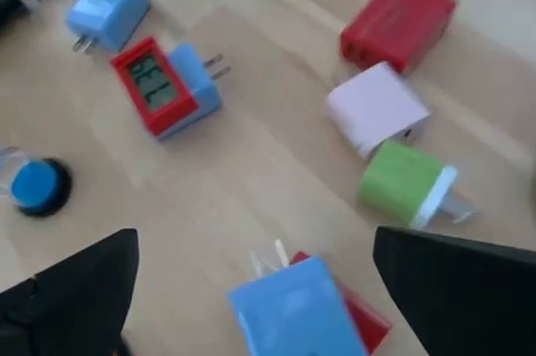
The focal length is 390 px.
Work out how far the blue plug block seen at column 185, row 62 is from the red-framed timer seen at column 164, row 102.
That's roughly 3.9 cm.
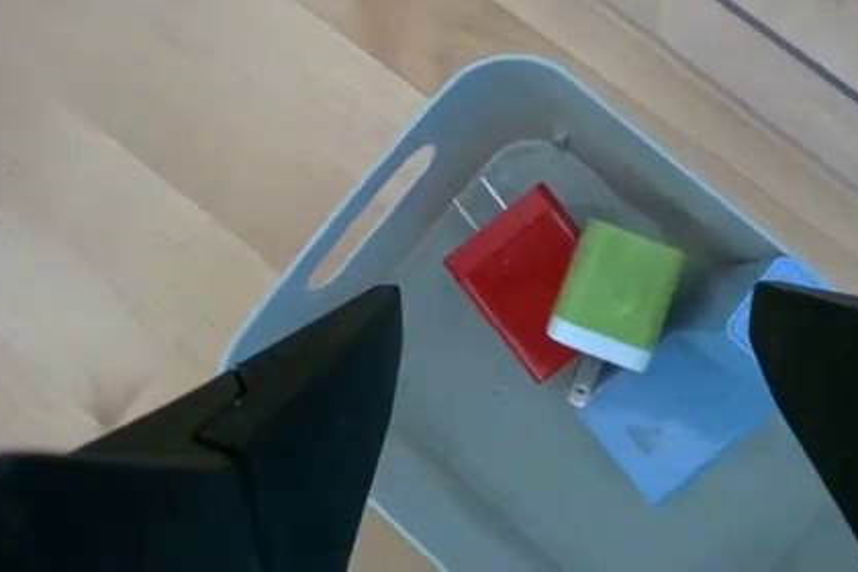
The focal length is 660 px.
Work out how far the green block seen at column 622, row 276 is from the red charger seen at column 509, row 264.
That's roughly 4.8 cm.
